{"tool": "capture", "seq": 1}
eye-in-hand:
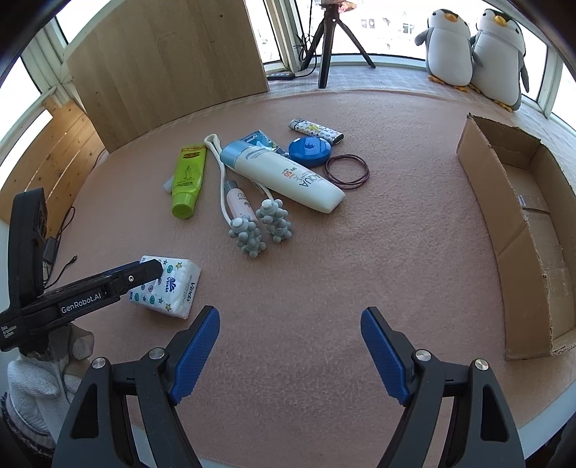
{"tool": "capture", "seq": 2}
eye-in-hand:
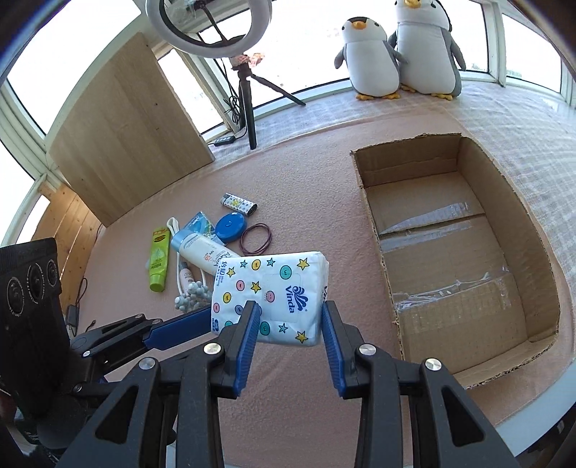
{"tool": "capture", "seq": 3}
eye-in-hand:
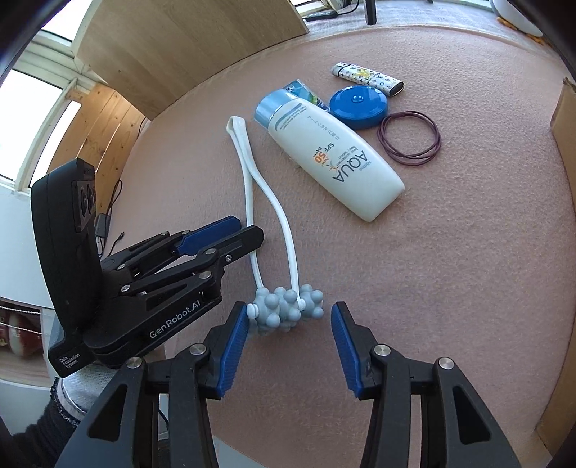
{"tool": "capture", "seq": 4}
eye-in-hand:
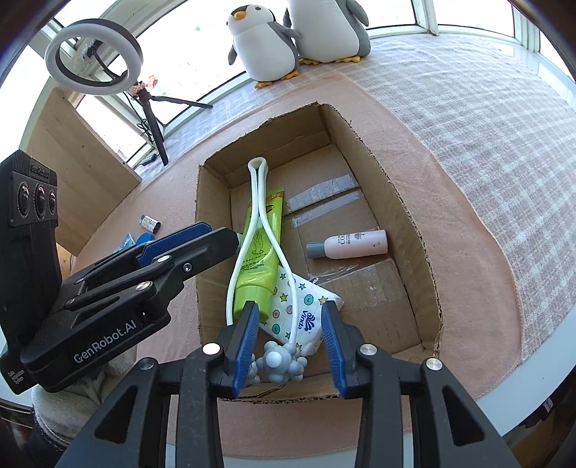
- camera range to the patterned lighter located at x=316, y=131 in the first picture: 25.6 cm.
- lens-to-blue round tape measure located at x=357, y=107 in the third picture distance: 14.4 cm.
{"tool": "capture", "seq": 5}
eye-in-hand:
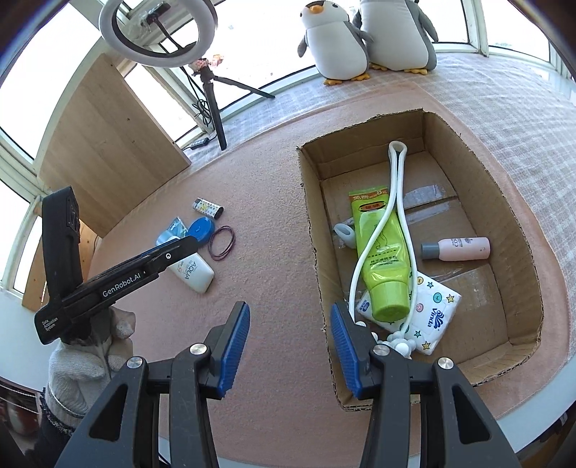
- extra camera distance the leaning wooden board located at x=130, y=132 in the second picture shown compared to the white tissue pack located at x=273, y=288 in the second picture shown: 27.3 cm.
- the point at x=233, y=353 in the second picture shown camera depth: 7.6 cm.
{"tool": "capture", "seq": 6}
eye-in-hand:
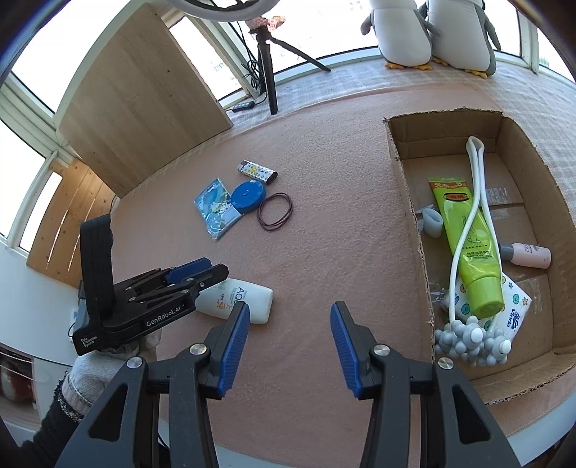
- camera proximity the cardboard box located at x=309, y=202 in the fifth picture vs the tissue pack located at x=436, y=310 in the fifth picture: The tissue pack.
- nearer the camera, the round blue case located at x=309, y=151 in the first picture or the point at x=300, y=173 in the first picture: The point at x=300, y=173 in the first picture.
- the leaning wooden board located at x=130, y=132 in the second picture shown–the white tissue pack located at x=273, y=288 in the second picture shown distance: 57.5 cm.
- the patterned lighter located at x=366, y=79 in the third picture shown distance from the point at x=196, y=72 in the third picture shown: 41.9 cm.
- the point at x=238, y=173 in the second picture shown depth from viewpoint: 41.2 cm.
